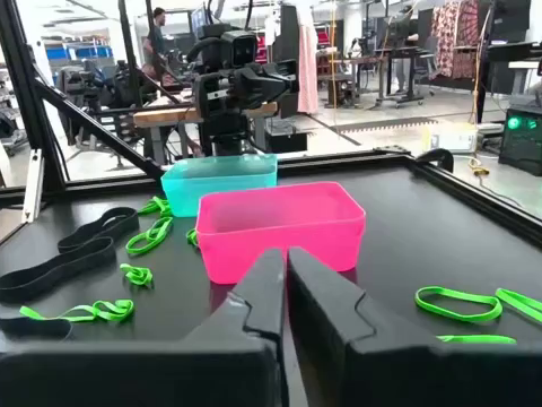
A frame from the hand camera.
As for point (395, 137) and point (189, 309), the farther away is point (395, 137).
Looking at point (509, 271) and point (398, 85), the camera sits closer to point (509, 271).
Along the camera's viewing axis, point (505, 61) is 287.0 cm out.
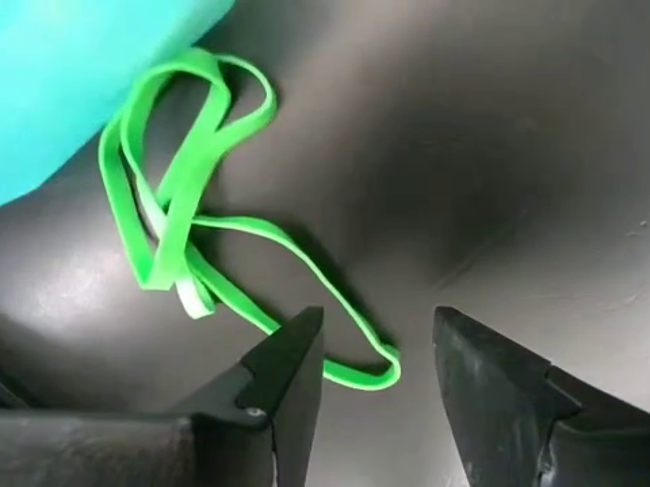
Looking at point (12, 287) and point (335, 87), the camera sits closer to point (335, 87).
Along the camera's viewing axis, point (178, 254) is 11.6 cm out.
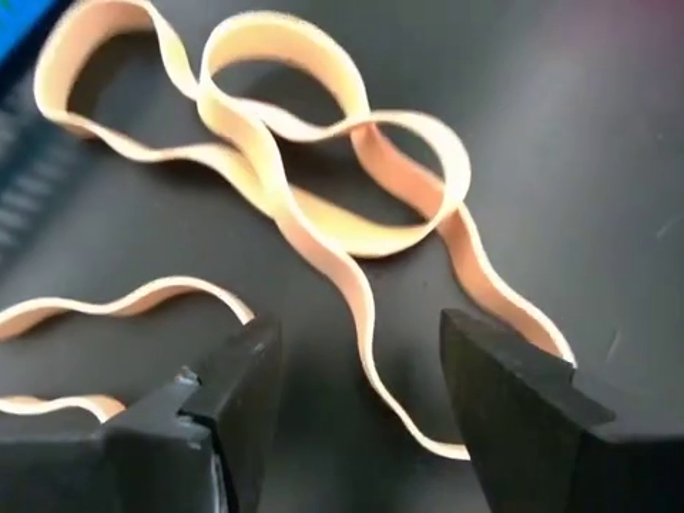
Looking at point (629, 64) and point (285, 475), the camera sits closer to point (285, 475).
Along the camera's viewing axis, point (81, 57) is 16.1 cm out.
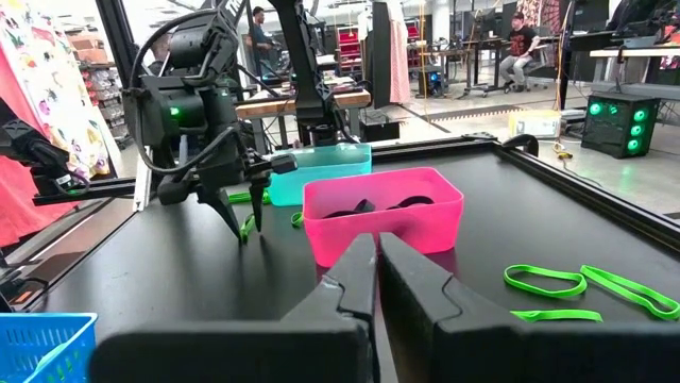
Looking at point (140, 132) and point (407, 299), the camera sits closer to point (407, 299).
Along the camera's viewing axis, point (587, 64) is 296.1 cm out.
